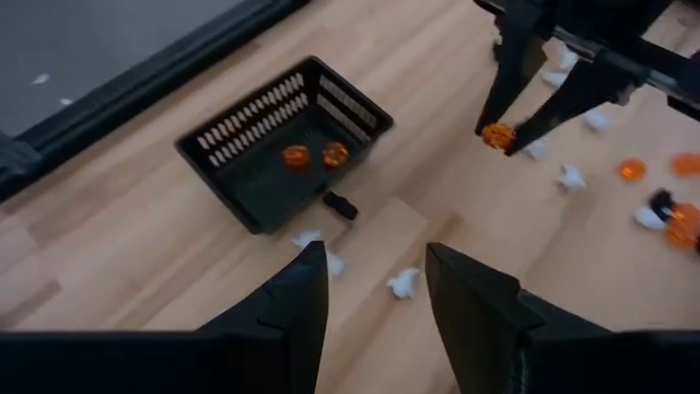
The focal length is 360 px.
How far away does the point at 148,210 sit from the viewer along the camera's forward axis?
32.0cm

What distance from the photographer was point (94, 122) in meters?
0.34

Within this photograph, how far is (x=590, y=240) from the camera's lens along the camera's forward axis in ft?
1.09

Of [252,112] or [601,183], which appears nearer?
[252,112]

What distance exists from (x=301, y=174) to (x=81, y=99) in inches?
9.38

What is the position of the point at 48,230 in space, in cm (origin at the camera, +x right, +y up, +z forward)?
(-26.6, -2.6, 30.7)

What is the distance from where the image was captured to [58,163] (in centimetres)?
33.1

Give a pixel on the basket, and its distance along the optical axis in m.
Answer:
[287, 153], 0.343 m

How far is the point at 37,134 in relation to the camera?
33.1 cm

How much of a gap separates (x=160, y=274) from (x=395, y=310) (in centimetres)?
19.9

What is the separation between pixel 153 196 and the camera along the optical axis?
0.33 m

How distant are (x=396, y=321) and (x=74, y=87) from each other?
1.346 feet

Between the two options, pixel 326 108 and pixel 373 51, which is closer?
pixel 326 108

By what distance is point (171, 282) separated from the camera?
0.29m

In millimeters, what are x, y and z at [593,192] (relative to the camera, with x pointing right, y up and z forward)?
(244, 8, 355)

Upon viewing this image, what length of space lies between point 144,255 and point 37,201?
0.12m

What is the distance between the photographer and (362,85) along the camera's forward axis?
401 mm

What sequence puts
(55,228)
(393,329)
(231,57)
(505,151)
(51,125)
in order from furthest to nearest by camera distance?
(231,57)
(51,125)
(55,228)
(393,329)
(505,151)
